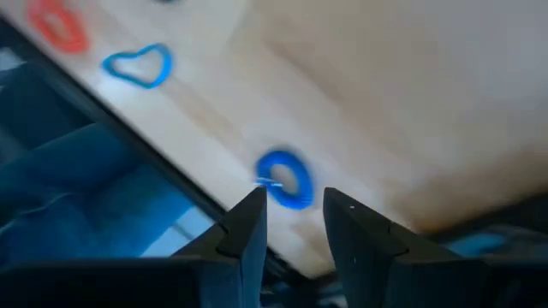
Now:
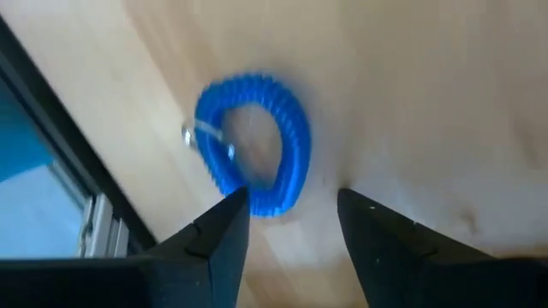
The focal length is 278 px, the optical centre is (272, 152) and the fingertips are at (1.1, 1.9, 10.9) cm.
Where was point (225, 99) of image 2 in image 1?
[268, 162]
